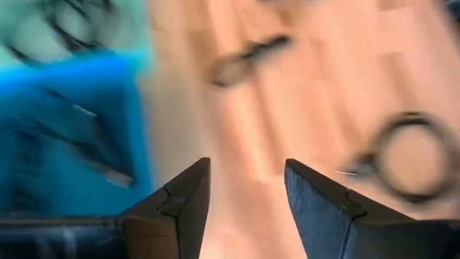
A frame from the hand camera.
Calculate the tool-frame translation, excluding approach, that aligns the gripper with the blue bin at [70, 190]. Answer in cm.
20.3cm to the left / 10.5cm down

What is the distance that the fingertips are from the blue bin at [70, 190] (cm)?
approx. 26.7cm

